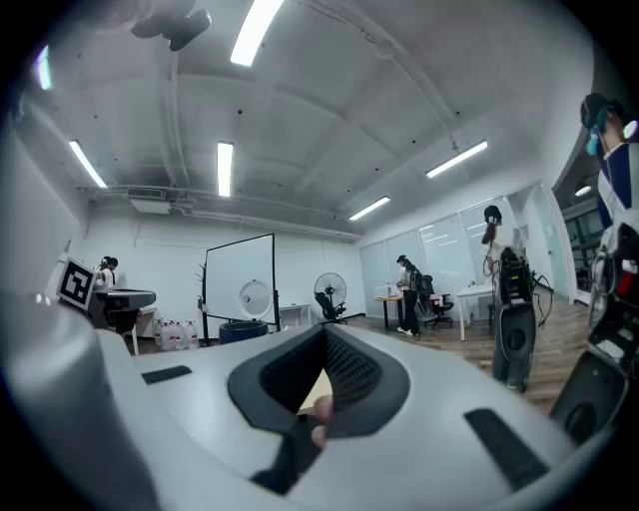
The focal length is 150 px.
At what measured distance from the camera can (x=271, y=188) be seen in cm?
378.4

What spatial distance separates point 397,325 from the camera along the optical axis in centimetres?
321.5

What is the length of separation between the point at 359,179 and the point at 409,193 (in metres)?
1.522

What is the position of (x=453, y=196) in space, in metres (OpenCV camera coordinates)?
(3.080, -1.349, 2.823)

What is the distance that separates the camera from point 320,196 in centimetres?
440.7

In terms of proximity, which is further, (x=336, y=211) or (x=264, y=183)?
(x=336, y=211)

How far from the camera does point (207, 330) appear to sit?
1580 millimetres

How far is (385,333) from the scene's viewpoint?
2.847 m

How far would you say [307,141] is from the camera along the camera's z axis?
253.7cm

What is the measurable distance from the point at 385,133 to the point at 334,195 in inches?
90.12

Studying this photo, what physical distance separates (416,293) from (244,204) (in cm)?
451.2

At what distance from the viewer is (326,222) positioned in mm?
4928

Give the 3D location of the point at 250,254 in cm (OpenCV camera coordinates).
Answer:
(-80.8, 1.8, 152.0)

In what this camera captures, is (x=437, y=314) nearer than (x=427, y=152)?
No

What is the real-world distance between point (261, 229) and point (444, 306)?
15.648ft

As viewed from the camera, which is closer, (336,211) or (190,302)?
(190,302)

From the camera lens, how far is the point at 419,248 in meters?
3.545

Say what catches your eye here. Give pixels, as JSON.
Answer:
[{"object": "cooker", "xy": [243, 330]}]
